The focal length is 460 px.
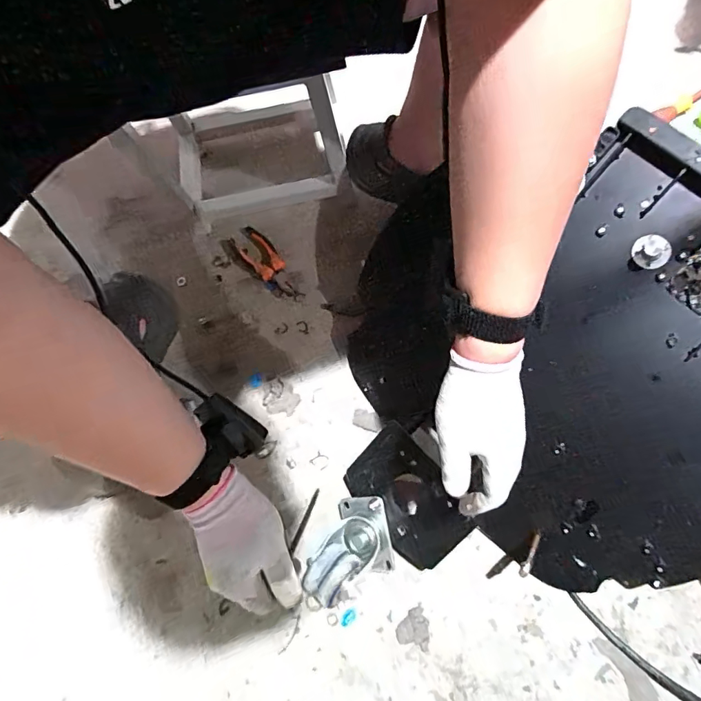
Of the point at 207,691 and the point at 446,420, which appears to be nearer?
the point at 446,420

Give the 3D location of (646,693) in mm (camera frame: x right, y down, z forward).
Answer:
(348, 398, 512)

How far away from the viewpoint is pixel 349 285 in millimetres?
710

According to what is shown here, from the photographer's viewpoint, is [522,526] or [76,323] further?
[522,526]

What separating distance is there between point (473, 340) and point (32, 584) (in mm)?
691

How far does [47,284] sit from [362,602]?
497 millimetres

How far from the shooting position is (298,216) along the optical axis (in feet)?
2.56

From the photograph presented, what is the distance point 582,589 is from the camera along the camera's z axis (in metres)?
0.53

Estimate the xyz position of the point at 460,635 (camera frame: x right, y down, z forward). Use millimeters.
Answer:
(140, 350, 569)

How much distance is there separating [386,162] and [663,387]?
0.46 metres

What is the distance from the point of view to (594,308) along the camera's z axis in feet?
1.71

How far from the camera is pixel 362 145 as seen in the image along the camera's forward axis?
66.2 cm

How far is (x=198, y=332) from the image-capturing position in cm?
74.7

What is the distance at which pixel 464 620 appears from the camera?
0.57m

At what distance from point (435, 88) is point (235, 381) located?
476 mm

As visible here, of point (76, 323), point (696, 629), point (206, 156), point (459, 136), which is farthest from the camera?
point (206, 156)

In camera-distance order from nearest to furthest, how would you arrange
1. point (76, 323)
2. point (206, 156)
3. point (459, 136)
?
point (459, 136) < point (76, 323) < point (206, 156)

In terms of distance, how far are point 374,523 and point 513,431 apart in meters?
0.28

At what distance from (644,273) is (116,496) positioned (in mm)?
747

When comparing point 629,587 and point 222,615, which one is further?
point 222,615

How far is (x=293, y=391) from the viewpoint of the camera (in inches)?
27.50

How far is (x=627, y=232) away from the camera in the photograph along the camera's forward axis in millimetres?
502

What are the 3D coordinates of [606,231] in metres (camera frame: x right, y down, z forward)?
(0.306, -0.143, 0.510)
